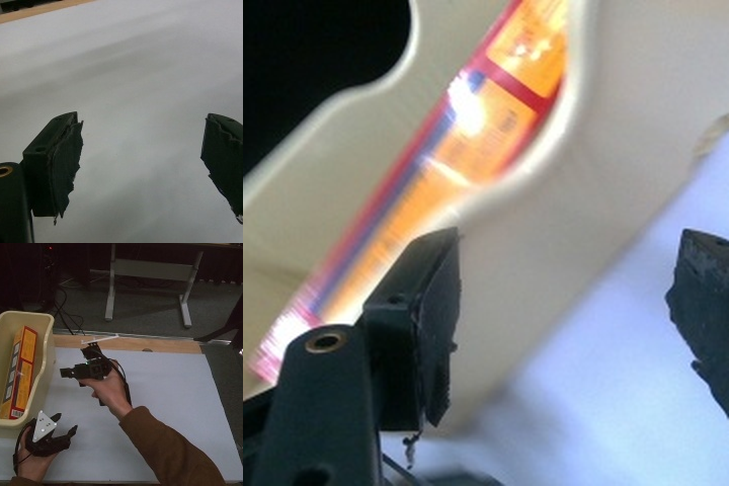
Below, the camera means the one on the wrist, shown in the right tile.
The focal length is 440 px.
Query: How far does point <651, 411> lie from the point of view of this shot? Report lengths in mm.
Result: 247 mm
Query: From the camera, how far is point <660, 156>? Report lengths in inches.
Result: 10.8 in
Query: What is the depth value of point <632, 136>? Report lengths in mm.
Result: 245 mm
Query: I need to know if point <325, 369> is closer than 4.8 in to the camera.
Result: Yep
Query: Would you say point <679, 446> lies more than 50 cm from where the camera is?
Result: Nope
